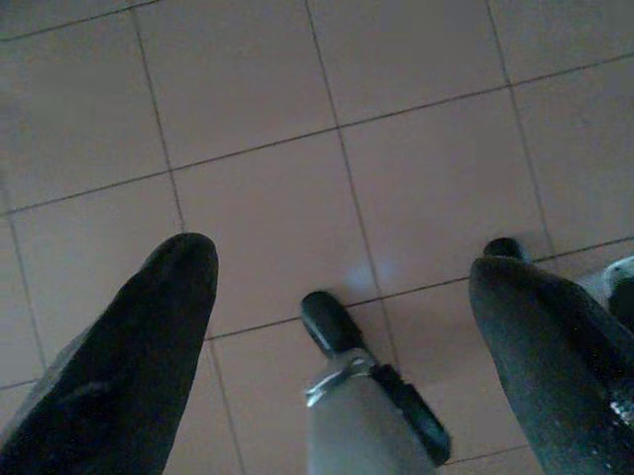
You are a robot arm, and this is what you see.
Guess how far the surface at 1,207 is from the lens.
69.1 cm.

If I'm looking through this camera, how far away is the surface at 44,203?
68.6 cm.

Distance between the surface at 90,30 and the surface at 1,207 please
34.3 cm.

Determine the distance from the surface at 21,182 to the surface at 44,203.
5.4 cm.

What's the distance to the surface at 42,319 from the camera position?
68.6 cm.

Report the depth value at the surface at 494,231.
64.6 cm.

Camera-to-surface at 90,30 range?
68.1 cm.

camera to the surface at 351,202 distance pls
65.6 cm.

